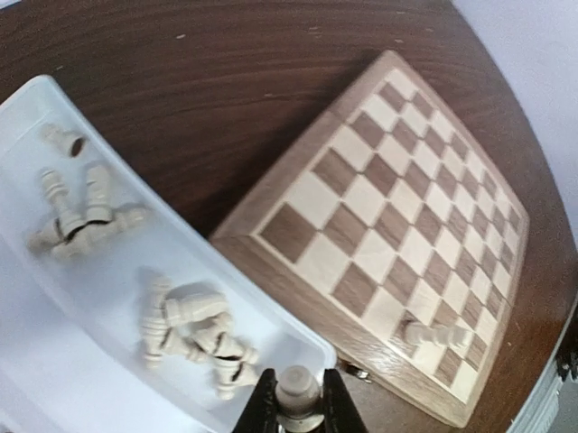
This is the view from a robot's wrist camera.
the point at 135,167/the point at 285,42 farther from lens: the point at 285,42
